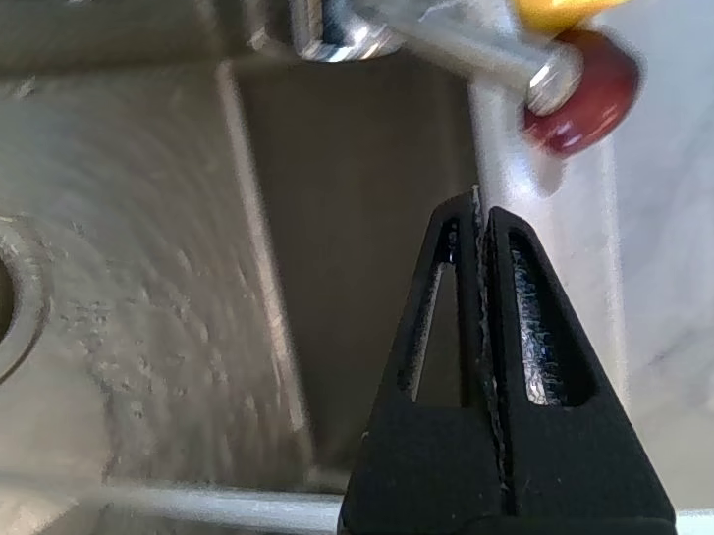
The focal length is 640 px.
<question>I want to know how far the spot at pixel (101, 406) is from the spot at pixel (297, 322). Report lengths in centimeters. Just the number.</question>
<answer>17.8</answer>
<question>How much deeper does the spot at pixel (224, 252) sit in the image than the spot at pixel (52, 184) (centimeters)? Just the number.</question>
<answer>11.4</answer>
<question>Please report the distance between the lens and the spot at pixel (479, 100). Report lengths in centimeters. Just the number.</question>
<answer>41.9</answer>
